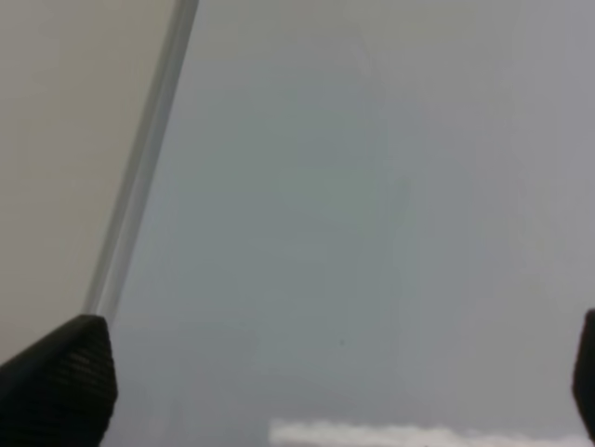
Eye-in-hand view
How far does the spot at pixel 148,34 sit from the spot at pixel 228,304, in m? 0.247 m
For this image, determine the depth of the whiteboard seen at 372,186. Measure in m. 0.399 m
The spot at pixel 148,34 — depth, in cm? 47.3 cm
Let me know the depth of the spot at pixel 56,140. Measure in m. 0.434 m
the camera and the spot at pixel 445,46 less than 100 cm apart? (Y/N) Y
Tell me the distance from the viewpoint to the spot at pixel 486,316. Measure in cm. 36.0 cm
